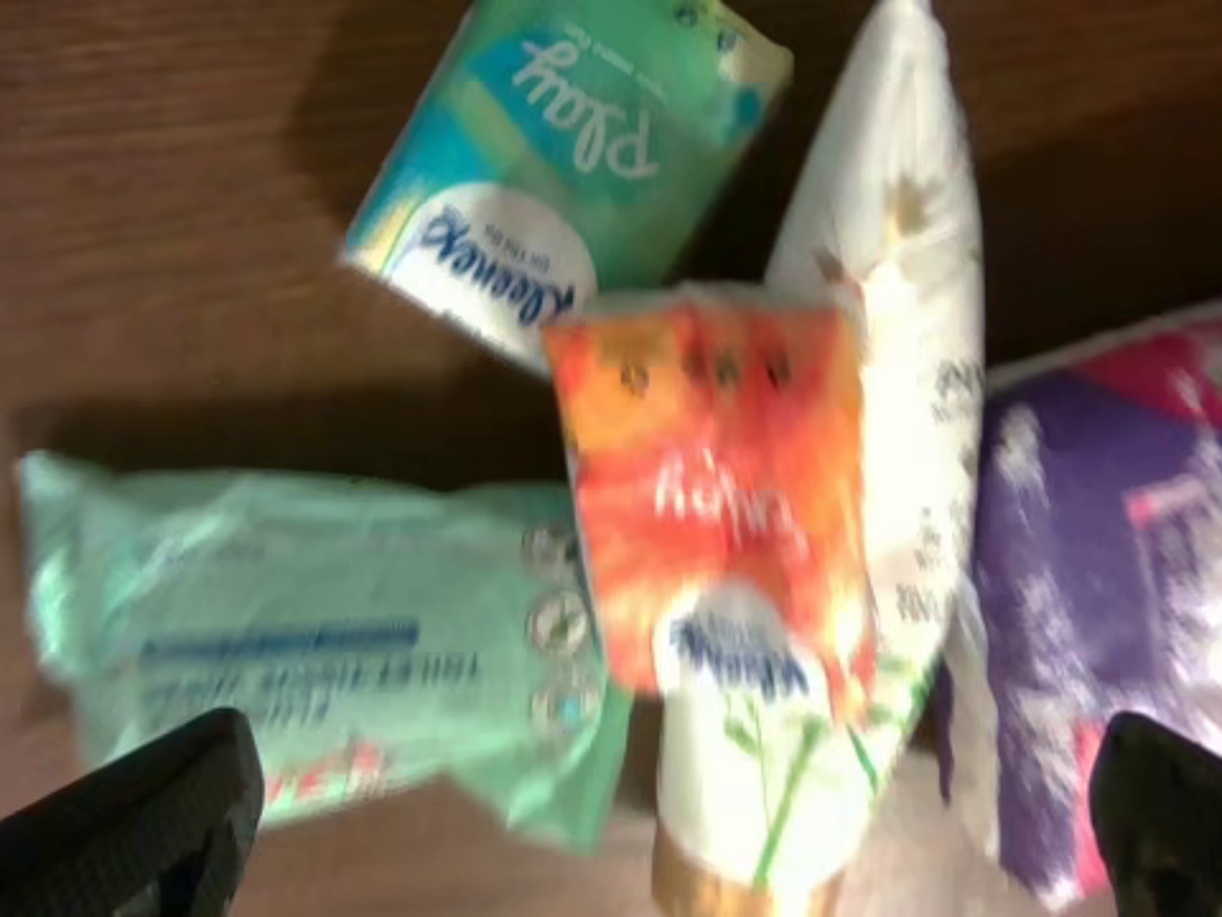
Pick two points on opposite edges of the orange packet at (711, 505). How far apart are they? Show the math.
Actual size ≈ 5.0 cm
Edges: (578, 513), (861, 497)
Size in the image = √((861 - 578)² + (513 - 497)²) = 283 px
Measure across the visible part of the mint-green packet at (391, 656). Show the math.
Actual size ≈ 11.2 cm
Edges: (34, 635), (603, 669)
Size in the image = √((603 - 34)² + (669 - 635)²) = 570 px
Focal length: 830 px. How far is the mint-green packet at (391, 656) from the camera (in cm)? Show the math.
Distance = focal length × actual size / size in the image = 830 × 11.2 / 570 = 16.3 cm
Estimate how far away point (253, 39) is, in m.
0.16
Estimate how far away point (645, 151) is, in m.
0.15
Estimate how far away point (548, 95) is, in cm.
14.5
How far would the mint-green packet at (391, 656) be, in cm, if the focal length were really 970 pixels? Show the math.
Distance = focal length × actual size / size in the image = 970 × 11.2 / 570 = 19.1 cm
